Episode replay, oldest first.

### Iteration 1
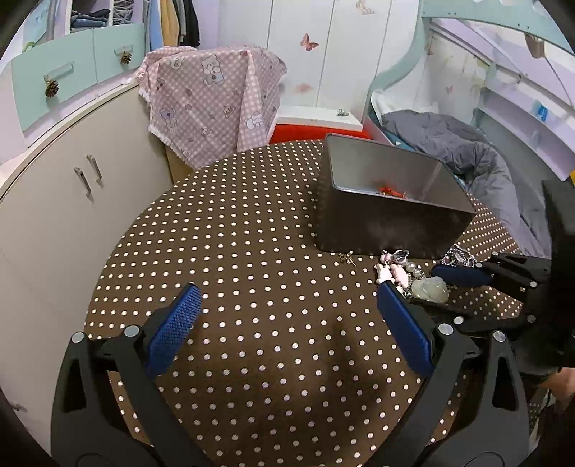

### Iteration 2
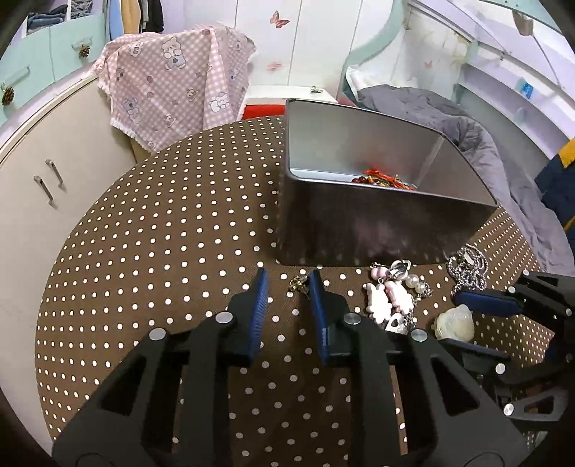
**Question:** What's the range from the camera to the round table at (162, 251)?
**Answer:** 12.9 cm, roughly.

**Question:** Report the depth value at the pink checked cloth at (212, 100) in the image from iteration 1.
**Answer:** Somewhere near 75.9 cm.

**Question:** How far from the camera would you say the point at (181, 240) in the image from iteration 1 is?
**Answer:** The camera is 18.4 cm from the point at (181, 240) in the image from iteration 1.

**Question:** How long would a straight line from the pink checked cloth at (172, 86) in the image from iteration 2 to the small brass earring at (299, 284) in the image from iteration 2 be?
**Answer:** Close to 85.0 cm.

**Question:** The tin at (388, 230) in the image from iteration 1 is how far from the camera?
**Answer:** It's 16.8 cm away.

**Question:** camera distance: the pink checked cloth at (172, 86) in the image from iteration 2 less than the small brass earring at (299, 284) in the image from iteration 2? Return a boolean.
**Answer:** false

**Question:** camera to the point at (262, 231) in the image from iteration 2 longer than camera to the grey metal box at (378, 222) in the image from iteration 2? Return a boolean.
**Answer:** true

